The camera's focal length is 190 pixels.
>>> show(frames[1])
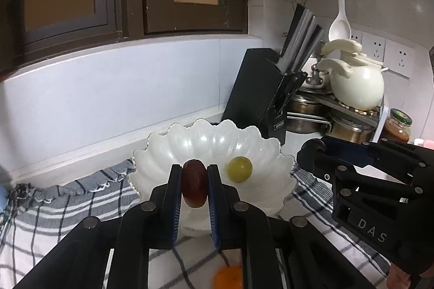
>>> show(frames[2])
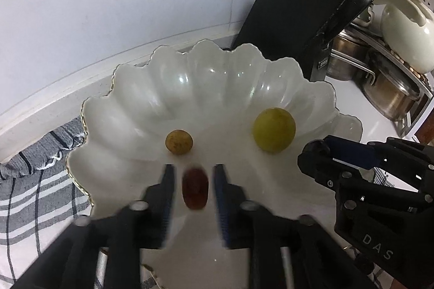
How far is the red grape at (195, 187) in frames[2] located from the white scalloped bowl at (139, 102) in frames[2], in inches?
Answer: 5.5 in
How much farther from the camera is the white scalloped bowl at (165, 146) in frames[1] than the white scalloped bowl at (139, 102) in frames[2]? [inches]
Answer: 7.2 in
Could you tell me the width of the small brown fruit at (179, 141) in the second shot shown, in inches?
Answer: 1.1 in
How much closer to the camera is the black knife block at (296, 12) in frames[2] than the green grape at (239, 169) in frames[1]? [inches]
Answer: 5.5 in
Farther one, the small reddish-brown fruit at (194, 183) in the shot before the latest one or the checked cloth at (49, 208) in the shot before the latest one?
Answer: the checked cloth
